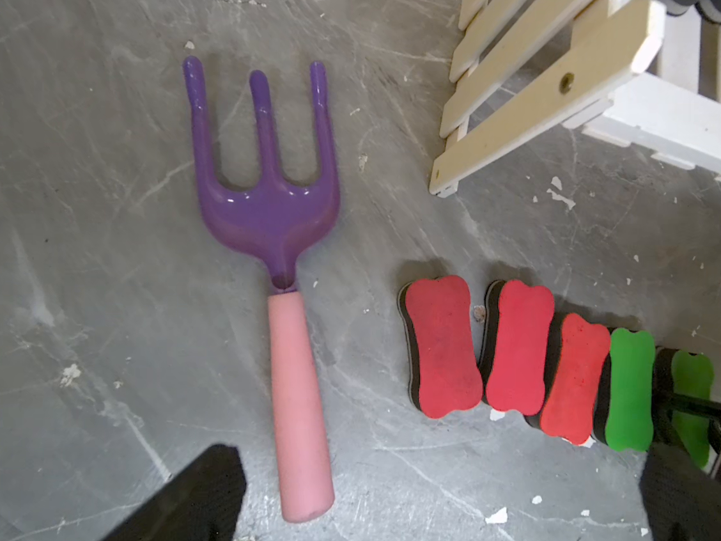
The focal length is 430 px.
Estimate how far from the lens pixel (268, 446) is. Answer in m. Digits only. -> 0.243
how far away is pixel (224, 355) from the camera in this shot
Answer in m. Digits only. -> 0.241
the depth at pixel (183, 435)? Answer in m. Digits only. -> 0.237
Give me the depth of pixel (85, 2). Answer in m. Digits only. -> 0.236
What's the distance to pixel (391, 371) from the camera position? Answer in m. Digits only. -> 0.254
Find the depth of pixel (271, 493). Answer in m. Digits only. -> 0.242
Could you estimate how far pixel (344, 197) is from the camera? Answer in m. Digits only. -> 0.253
